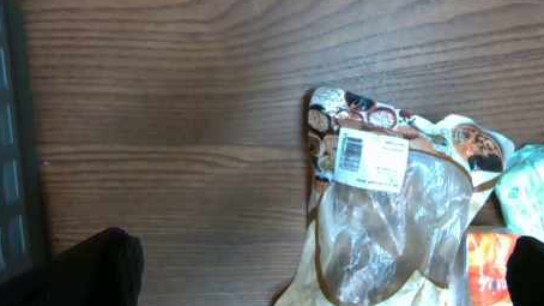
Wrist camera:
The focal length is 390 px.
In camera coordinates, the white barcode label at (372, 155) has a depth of 270 millimeters.
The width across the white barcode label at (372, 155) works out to 48 millimeters.
